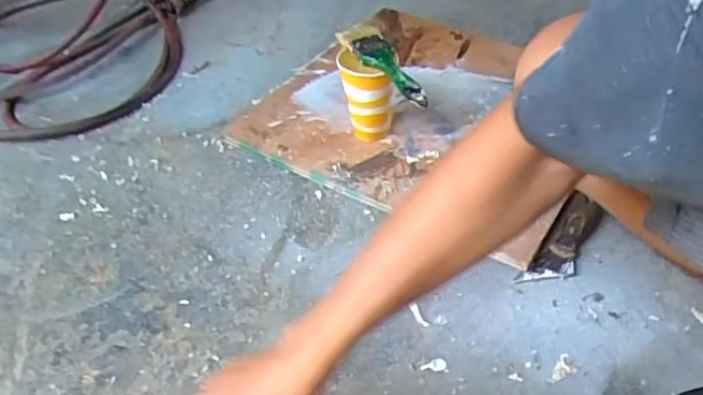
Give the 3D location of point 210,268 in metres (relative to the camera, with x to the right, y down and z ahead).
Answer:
(-0.166, 0.087, 0.747)

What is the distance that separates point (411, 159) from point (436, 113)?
0.385 ft

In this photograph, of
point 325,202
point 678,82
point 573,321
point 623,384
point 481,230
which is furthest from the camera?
point 325,202

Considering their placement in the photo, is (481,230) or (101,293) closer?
(481,230)

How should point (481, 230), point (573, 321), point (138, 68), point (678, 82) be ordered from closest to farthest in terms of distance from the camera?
1. point (678, 82)
2. point (481, 230)
3. point (573, 321)
4. point (138, 68)

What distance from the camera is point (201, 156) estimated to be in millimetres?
896

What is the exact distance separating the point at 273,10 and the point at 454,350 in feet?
2.628

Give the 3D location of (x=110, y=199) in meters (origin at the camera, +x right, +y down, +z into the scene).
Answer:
(-0.316, 0.004, 0.849)

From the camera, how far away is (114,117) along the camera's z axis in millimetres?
974

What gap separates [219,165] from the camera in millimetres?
877

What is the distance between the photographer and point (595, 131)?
0.298m

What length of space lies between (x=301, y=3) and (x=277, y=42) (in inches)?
5.77

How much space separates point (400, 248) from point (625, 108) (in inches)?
6.26

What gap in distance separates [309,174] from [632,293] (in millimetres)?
444

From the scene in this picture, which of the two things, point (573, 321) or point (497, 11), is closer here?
point (573, 321)

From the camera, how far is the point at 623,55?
25.9 cm

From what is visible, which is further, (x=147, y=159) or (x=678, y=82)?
(x=147, y=159)

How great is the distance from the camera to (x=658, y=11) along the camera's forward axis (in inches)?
9.62

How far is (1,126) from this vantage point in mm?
956

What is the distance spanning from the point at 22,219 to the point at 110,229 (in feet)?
0.405

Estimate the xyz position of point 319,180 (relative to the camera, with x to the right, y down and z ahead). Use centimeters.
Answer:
(-4.1, -2.2, 82.5)

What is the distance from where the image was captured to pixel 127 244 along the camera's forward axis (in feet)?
2.576

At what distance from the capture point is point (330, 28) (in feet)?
3.796
